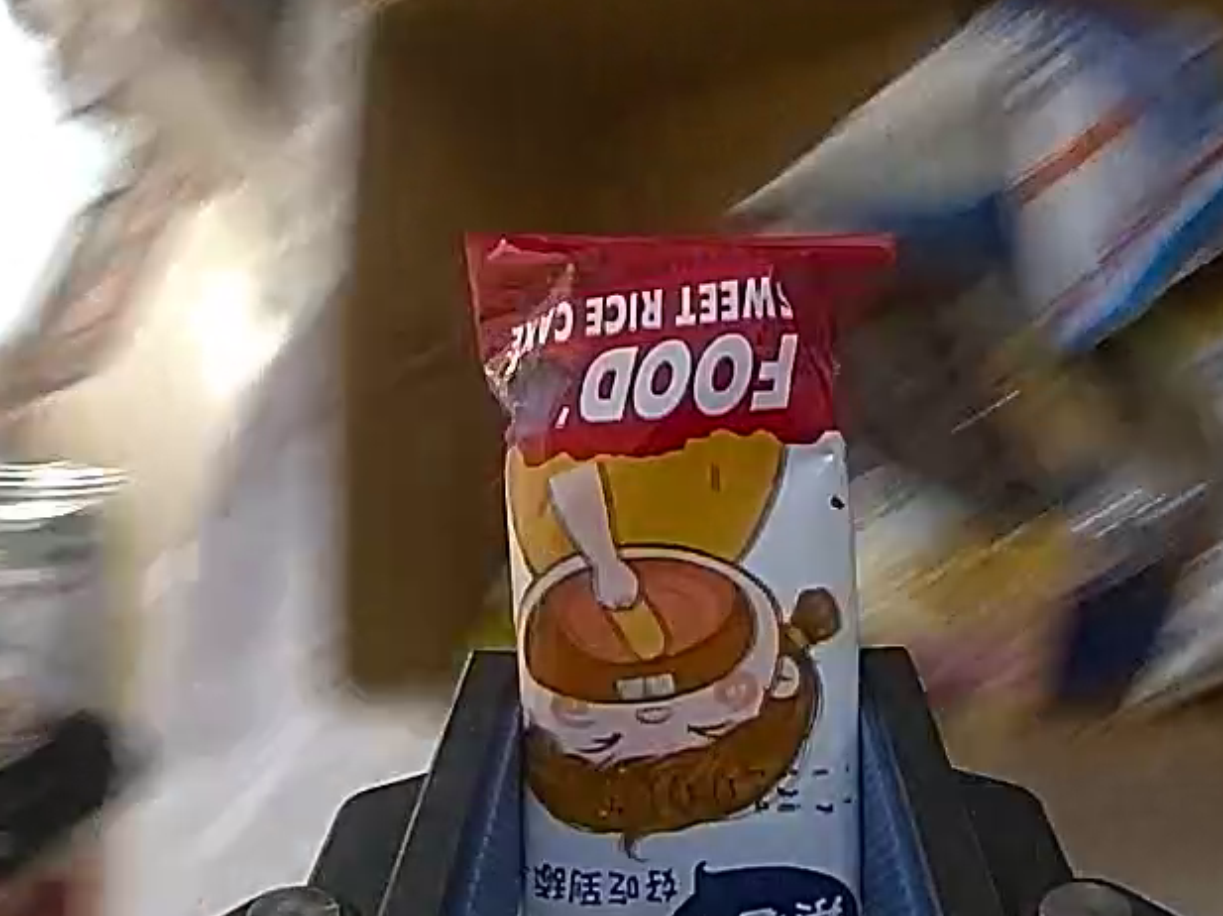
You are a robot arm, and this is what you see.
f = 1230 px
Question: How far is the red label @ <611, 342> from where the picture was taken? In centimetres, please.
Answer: 10.8 cm

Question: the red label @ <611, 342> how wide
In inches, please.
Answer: 0.7 in

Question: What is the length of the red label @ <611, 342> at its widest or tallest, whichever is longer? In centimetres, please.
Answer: 3.2 cm

